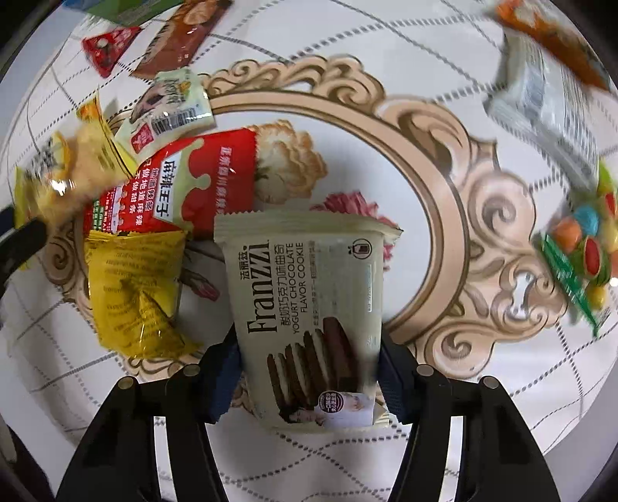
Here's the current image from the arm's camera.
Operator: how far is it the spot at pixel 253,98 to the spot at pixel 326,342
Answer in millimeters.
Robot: 138 mm
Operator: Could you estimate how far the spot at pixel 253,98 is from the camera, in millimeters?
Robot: 118 mm
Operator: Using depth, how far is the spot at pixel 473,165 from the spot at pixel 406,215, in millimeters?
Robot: 48 mm
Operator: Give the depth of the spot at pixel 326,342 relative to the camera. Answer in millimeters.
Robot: 79 mm
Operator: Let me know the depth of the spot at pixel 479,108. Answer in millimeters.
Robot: 87 mm
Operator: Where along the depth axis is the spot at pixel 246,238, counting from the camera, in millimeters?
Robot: 73 mm
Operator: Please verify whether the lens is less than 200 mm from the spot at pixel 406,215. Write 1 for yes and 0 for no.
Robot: 1
